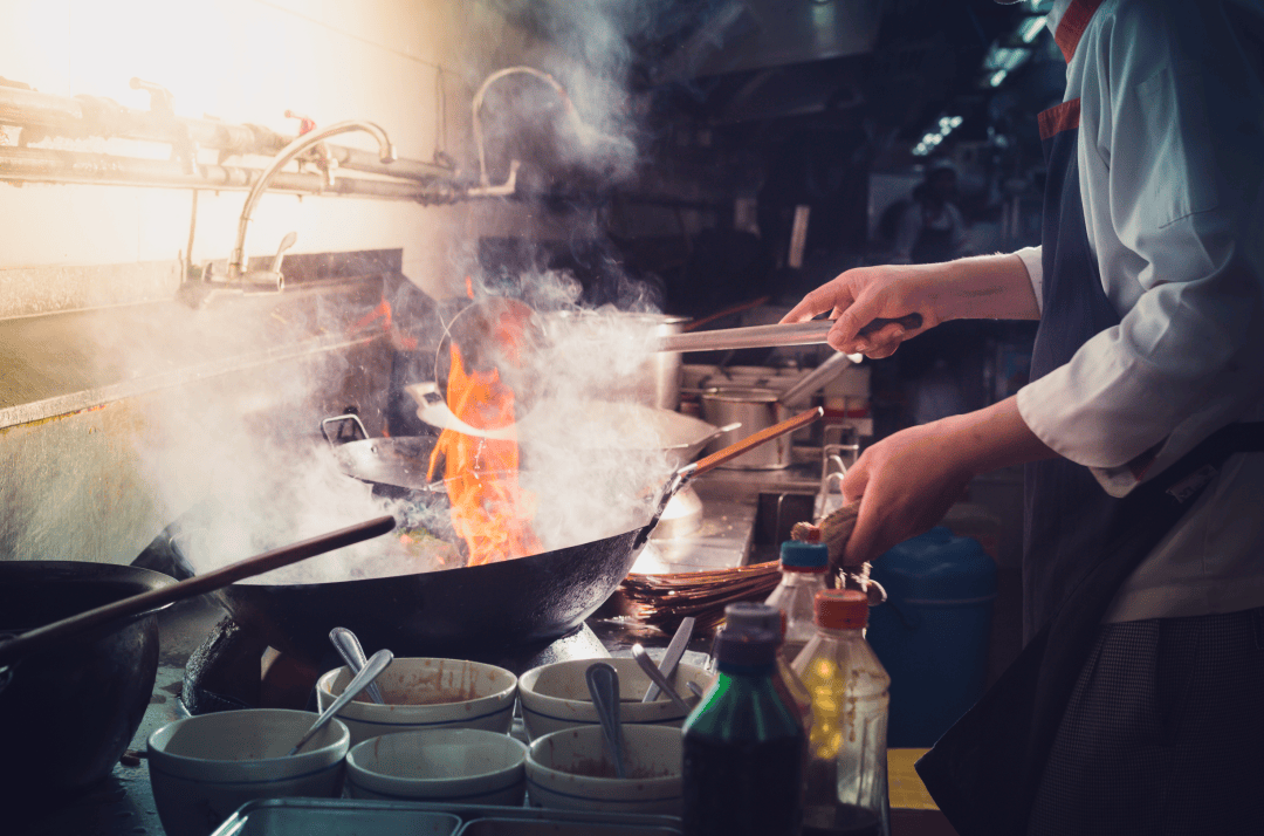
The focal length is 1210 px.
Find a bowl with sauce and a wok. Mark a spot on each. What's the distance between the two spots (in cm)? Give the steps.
Bowl with sauce: pixel (577, 707), depth ~ 75.3 cm
Wok: pixel (462, 590), depth ~ 87.9 cm
Difference across the image ~ 10.4 cm
Depth difference = 87.9 - 75.3 = 12.6 cm
Total distance = sqrt(difference across the image**2 + depth difference**2) = sqrt(10.4**2 + 12.6**2) = 16.3 cm
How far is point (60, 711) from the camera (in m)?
0.715
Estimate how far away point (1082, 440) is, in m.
0.832
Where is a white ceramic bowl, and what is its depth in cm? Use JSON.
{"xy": [425, 698], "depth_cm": 82.3}
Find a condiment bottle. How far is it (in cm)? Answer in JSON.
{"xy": [743, 745], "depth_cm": 60.4}
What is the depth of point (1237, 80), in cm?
81.7
